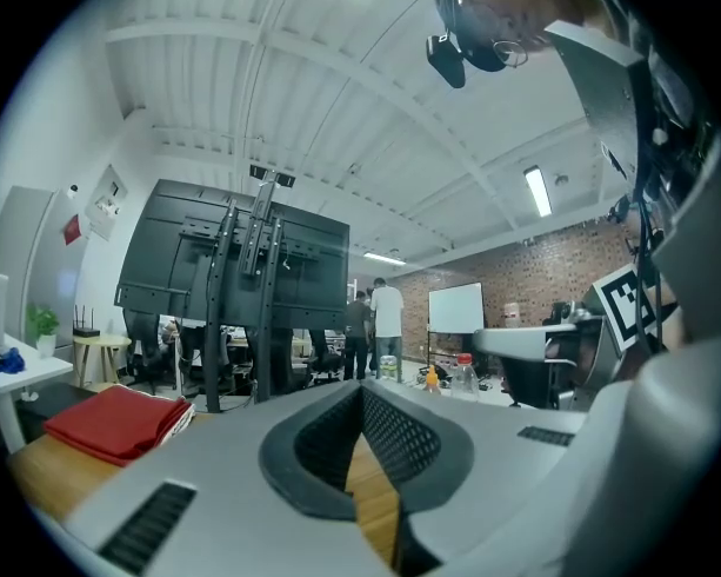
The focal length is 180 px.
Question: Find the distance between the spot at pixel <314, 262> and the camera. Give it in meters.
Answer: 1.06m.

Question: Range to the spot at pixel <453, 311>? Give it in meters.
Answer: 3.46m.

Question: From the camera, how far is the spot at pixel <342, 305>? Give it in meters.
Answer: 1.12m.

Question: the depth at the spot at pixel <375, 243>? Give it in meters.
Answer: 4.72m.

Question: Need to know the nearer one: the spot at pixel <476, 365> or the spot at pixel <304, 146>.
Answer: The spot at pixel <304, 146>.

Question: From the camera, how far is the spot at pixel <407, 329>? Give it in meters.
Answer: 5.28m.

